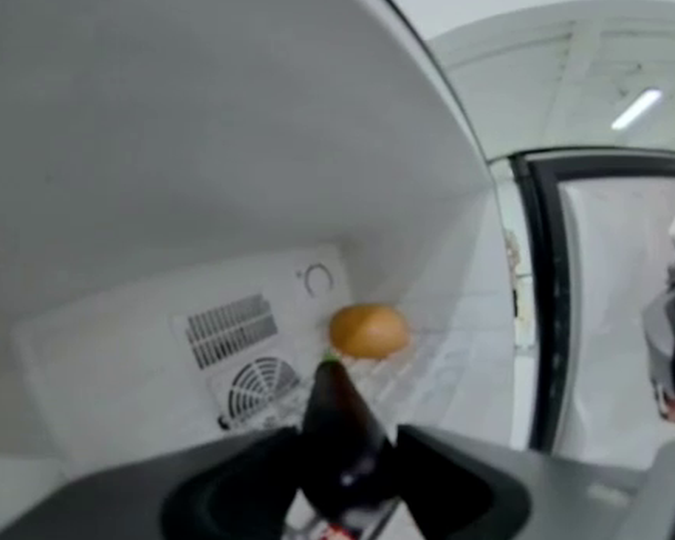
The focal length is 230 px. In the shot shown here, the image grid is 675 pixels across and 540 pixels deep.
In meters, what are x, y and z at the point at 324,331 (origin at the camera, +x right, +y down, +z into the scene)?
(-0.017, 0.076, 0.280)

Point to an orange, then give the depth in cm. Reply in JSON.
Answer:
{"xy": [369, 331], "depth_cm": 22.0}

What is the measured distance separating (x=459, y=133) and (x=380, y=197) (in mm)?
78

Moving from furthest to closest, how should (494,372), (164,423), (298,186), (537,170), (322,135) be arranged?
(494,372)
(537,170)
(164,423)
(298,186)
(322,135)

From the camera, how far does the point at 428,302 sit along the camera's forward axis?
26.0 centimetres

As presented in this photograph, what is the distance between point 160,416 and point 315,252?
23.7 centimetres

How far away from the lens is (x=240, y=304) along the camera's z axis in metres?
0.21

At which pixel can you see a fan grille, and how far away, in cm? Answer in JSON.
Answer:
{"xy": [251, 381], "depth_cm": 19.2}

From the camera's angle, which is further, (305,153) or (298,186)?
(298,186)

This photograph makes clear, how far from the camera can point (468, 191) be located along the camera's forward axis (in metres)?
0.20

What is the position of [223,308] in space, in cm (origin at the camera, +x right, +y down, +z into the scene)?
(-10.5, 3.3, 20.0)

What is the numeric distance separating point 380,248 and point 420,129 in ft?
0.70

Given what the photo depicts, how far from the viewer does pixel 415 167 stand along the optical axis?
0.393 ft

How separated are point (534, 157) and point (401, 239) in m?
0.16

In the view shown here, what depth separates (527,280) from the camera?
195mm

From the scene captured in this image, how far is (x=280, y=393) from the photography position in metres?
0.21

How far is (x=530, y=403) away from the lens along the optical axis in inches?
7.69

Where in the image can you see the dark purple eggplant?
(339, 434)

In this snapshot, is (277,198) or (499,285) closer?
(277,198)

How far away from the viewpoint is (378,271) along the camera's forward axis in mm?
295
